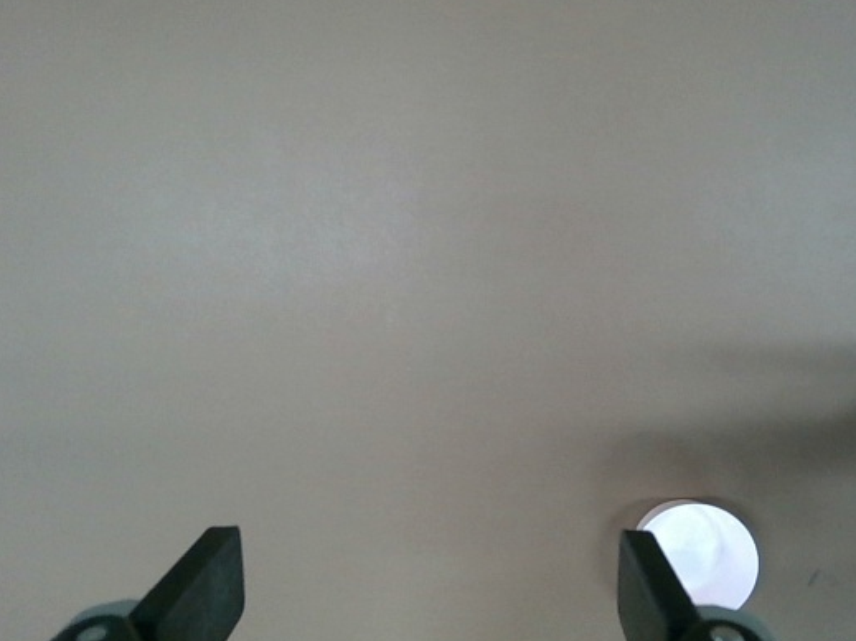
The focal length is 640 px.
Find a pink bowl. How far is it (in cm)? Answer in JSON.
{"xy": [705, 551], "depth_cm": 63.4}
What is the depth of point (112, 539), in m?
0.67
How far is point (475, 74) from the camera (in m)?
0.61
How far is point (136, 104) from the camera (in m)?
0.63
